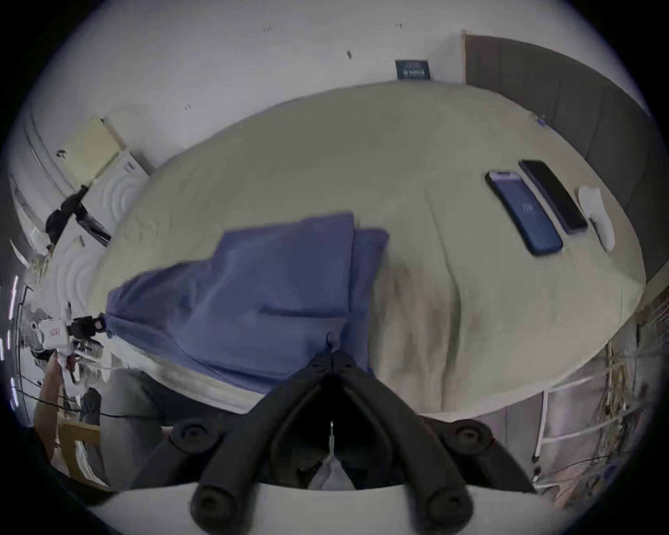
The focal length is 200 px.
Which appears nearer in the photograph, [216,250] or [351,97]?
[216,250]

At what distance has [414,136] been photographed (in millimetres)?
304

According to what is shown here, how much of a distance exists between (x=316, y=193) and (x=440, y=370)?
26.7 centimetres

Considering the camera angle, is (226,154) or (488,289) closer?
(488,289)

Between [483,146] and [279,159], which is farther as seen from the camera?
[279,159]

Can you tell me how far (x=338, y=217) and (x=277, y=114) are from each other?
741 mm

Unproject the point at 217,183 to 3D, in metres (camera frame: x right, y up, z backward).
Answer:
(-0.276, 0.201, -0.390)

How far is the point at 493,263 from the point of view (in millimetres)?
170

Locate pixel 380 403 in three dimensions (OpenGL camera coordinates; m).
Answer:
(0.017, -0.049, -0.060)

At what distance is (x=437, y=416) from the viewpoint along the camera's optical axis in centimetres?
12.4

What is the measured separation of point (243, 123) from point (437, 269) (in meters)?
1.080

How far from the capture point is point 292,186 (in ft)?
0.974

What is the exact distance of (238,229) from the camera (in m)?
0.276

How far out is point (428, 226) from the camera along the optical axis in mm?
209

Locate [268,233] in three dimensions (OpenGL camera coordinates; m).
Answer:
(-0.086, 0.045, -0.247)

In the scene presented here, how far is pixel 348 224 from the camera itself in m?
0.224

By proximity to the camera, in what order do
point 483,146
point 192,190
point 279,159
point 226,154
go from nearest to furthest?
point 483,146 < point 279,159 < point 192,190 < point 226,154

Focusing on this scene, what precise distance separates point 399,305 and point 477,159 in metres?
0.290

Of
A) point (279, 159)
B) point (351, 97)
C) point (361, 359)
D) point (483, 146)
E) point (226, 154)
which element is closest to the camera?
point (361, 359)

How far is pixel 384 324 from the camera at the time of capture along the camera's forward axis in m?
0.174

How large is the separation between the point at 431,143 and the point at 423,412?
39.4cm

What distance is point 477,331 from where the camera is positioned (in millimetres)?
147

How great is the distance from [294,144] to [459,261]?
1.321 ft
